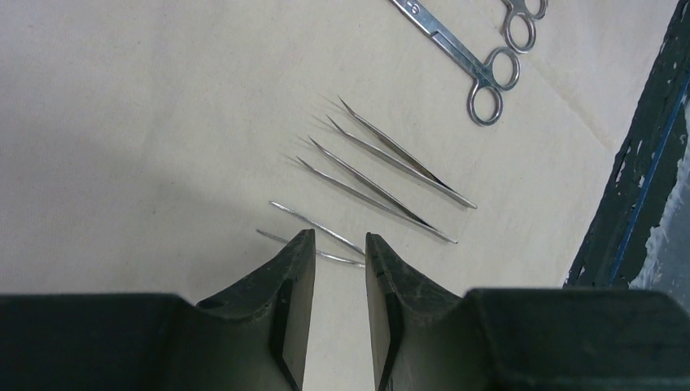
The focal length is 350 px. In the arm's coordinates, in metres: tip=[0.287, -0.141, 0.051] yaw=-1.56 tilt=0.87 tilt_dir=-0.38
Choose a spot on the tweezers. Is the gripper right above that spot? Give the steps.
Tweezers: at (373, 186)
Spot straight below the gripper: (310, 226)
Error right in the picture ≈ 0.035 m
Error up in the picture ≈ 0.021 m
Picture right, in the arm's axes = (cos(yaw), sin(yaw)) = (cos(-1.56), sin(-1.56)) = (0.011, -1.000)
Picture up, in the arm's axes = (-sin(yaw), cos(yaw)) = (1.000, 0.011)
Move = error right × picture right + error up × picture up = 0.035 × (0.011, -1.000) + 0.021 × (1.000, 0.011) = (0.021, -0.035) m
Target = tip + move = (0.287, -0.141) + (0.021, -0.035) = (0.308, -0.176) m
Distance to move = √(0.021² + (-0.035)²) = 0.041 m
Lined up (within 0.02 m)? 0.041 ≥ 0.02, so no
